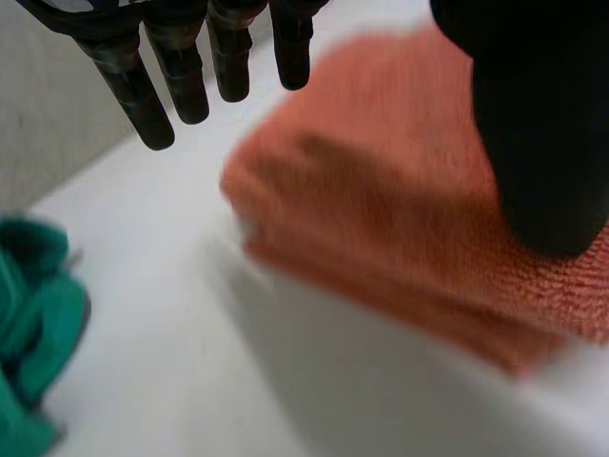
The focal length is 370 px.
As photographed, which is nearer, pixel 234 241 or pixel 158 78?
pixel 234 241

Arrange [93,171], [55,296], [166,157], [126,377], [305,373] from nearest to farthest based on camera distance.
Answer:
[305,373]
[126,377]
[55,296]
[166,157]
[93,171]

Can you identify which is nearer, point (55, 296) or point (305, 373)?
point (305, 373)

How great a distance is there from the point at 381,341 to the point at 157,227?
0.739 feet

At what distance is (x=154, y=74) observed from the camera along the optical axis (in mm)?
591

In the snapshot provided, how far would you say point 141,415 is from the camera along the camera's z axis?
187 millimetres

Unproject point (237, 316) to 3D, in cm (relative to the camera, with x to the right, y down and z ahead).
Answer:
(-3.9, 4.8, 21.2)

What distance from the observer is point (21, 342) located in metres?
0.241

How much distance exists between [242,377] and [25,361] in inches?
6.13

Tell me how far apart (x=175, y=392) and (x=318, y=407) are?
77 millimetres

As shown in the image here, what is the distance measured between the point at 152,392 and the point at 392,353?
4.95 inches

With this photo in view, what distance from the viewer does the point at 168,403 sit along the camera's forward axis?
0.614 ft

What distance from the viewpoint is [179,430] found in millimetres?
175

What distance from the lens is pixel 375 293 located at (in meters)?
0.192

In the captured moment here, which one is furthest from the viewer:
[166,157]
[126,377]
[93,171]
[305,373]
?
[93,171]

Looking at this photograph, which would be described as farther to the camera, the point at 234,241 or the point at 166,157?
the point at 166,157

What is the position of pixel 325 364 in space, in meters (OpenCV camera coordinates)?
(0.010, 0.062, 0.176)

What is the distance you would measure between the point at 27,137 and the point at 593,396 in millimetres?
679

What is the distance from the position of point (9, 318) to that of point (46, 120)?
41.8 cm

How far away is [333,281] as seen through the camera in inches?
8.12

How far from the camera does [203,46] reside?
2.006 feet

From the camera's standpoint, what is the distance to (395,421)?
0.151m

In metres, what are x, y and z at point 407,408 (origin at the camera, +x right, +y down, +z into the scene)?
(0.042, 0.073, 0.153)
